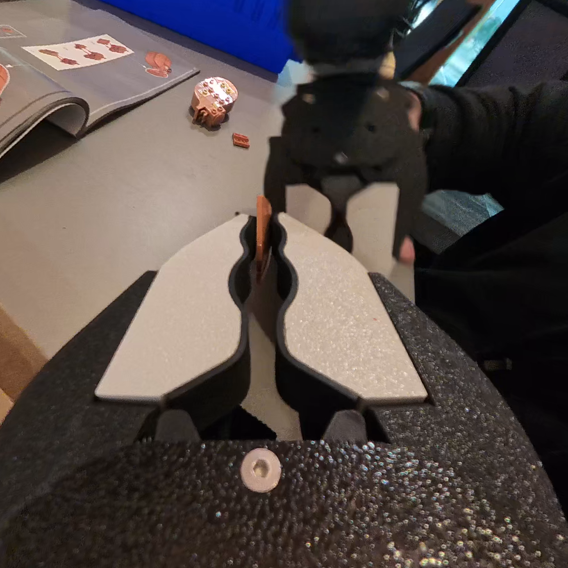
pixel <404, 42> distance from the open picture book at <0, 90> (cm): 135.3
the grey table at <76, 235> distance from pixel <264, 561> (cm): 20.3
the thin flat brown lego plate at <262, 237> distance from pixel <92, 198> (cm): 15.4
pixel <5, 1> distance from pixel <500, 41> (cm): 105.6
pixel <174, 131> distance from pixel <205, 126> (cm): 3.6
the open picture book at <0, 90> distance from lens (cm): 17.4
